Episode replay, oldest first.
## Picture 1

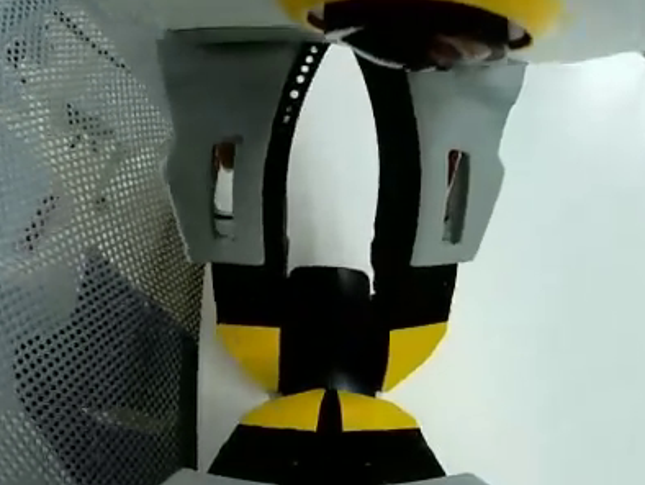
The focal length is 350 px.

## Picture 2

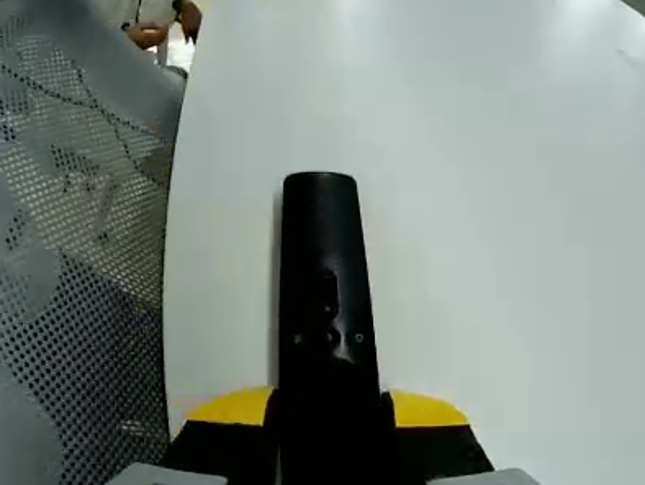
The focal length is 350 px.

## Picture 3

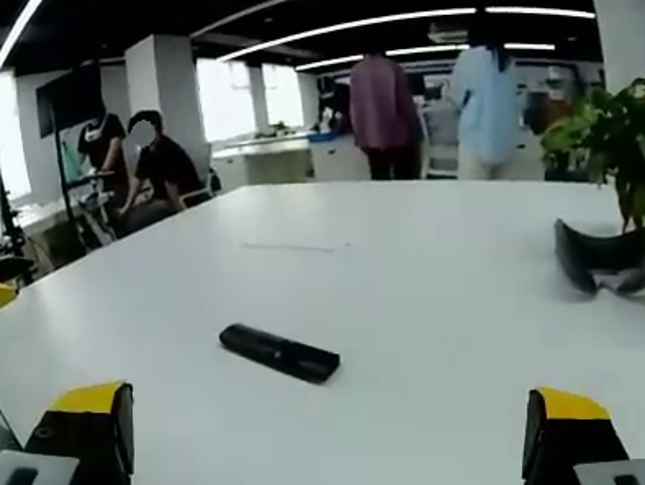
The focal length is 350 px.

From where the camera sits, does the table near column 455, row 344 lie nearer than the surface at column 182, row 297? yes
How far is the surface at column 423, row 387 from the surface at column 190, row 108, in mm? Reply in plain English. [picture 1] ~146 millimetres
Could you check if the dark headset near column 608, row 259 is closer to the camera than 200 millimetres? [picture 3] no
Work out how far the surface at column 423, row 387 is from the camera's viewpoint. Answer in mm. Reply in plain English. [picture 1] 147 millimetres from the camera.
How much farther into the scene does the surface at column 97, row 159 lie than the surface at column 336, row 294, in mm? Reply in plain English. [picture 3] It's 1560 millimetres farther away.
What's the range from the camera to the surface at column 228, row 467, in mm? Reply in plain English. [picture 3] About 228 millimetres.
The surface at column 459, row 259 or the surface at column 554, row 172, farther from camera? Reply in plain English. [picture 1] The surface at column 554, row 172 lies farther out.
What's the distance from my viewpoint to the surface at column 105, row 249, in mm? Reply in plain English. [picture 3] 786 millimetres, roughly.
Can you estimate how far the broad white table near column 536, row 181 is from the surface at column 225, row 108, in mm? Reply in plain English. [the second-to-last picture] Straight line: 218 millimetres.
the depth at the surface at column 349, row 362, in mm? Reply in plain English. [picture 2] It's about 114 millimetres away.
